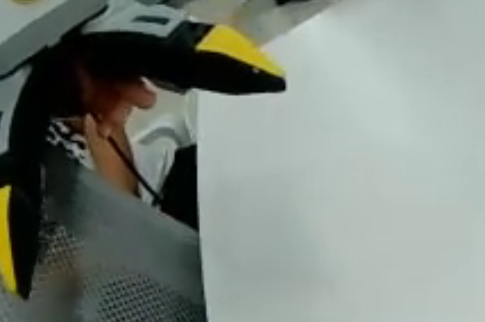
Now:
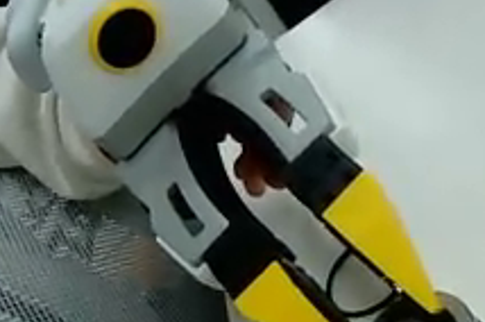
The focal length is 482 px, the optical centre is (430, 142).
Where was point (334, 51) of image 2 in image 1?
[345, 67]
